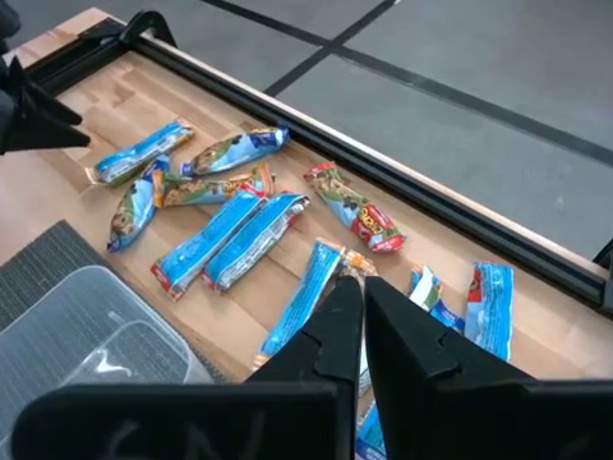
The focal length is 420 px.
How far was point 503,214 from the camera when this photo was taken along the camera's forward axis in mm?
1361

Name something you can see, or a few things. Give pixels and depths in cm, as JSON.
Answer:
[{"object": "bars", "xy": [210, 240], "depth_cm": 40.2}]

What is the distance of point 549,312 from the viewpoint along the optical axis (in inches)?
13.16

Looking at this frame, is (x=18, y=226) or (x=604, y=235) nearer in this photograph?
(x=18, y=226)

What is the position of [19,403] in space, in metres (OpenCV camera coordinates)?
(-0.233, 0.141, 0.350)

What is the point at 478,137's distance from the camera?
5.198 feet

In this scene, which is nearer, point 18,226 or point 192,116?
point 18,226

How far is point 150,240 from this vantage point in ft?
1.447

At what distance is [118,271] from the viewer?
425mm

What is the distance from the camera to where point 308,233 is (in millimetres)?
415

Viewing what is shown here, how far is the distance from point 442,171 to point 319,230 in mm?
1219

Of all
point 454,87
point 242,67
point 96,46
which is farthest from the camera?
point 242,67

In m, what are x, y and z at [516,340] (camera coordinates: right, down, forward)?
(0.170, 0.089, 0.326)

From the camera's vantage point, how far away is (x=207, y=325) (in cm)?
37.7

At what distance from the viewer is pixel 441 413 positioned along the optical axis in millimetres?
57

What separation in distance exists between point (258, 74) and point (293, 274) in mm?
1839

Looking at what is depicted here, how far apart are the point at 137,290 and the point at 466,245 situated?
316mm
